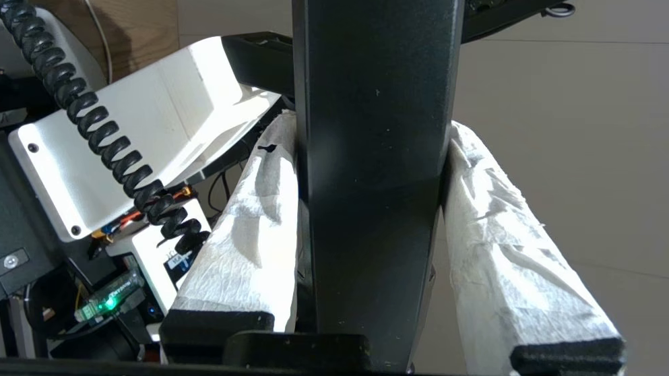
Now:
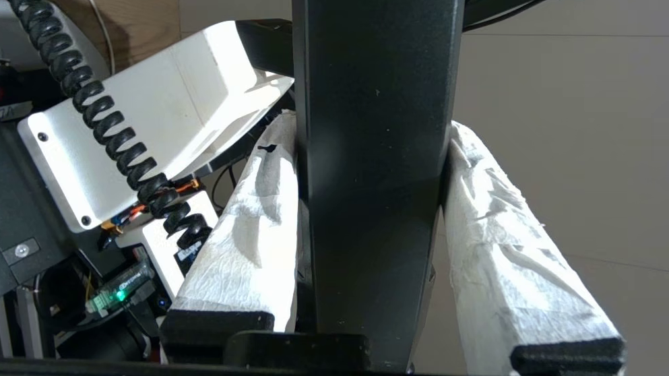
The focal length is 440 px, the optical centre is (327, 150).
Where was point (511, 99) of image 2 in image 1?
[507, 105]
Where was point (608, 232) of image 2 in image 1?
[603, 238]
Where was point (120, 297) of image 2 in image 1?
[109, 306]
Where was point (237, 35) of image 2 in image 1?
[223, 51]
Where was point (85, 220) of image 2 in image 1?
[75, 230]
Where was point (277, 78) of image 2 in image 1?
[264, 91]
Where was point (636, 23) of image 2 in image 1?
[632, 31]
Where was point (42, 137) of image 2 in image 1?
[32, 148]
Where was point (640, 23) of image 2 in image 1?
[636, 30]
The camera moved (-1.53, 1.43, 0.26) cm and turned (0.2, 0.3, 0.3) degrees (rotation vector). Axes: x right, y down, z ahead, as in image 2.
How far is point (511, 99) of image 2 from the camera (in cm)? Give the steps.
Same point in image 1: (507, 105)
Lens distortion: small
Corrected for the turn = (507, 105) rotated by (-0.2, -0.3, -0.3) degrees = (504, 106)
Shift in x = 504 - 511 = -7 px, too small to triangulate
Depth ≈ 99.4 cm
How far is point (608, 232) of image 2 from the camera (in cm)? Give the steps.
Same point in image 1: (603, 238)
Lens distortion: small
Corrected for the turn = (603, 238) rotated by (-0.2, -0.3, -0.3) degrees = (600, 238)
Shift in x = 600 - 608 = -8 px, too small to triangulate
Depth ≈ 98.4 cm
